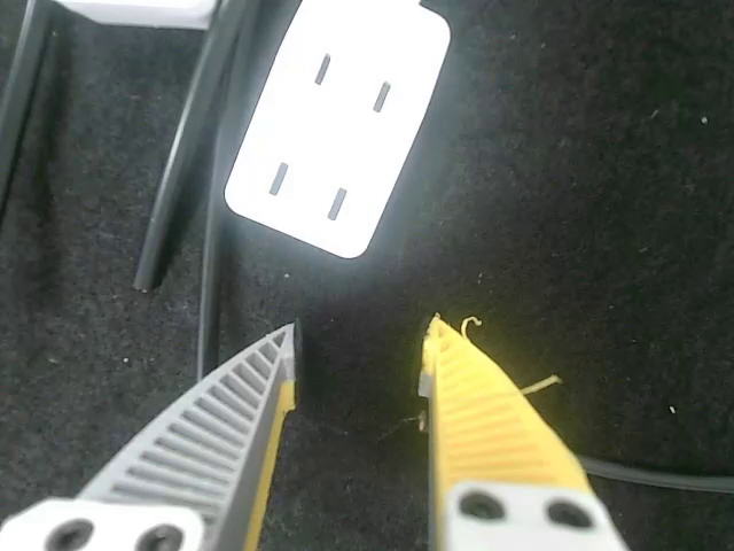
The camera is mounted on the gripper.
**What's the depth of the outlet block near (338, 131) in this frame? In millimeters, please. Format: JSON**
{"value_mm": 97}

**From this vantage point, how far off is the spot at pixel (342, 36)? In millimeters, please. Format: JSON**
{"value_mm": 95}

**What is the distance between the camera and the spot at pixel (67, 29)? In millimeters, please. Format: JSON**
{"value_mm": 114}

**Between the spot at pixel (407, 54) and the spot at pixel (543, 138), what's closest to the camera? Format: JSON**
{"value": "spot at pixel (407, 54)"}

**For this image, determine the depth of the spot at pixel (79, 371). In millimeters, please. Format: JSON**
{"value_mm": 127}

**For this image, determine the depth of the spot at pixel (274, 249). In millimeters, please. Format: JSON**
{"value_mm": 124}

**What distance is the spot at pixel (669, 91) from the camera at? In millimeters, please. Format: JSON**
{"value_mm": 121}

